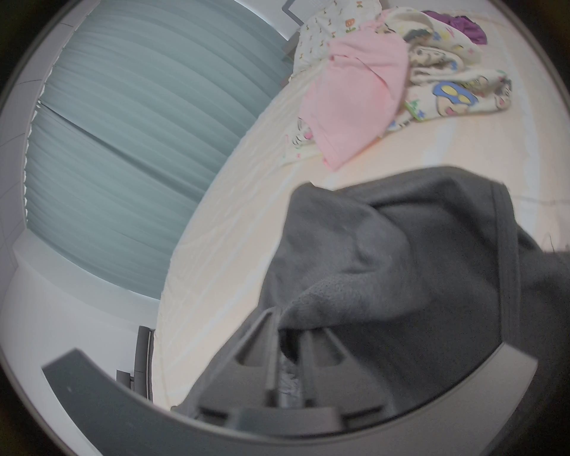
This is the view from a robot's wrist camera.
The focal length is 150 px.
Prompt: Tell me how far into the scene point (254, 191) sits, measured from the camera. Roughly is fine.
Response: Roughly 0.28 meters

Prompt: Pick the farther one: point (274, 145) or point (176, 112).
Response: Point (176, 112)

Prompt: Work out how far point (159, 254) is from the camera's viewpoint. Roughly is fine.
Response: Roughly 1.44 meters

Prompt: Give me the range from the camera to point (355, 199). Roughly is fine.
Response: Roughly 0.11 meters

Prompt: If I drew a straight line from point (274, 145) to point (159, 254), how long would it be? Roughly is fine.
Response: Roughly 1.85 meters

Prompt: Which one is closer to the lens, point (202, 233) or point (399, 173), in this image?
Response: Point (399, 173)

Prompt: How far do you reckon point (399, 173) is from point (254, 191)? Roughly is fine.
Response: Roughly 0.24 meters

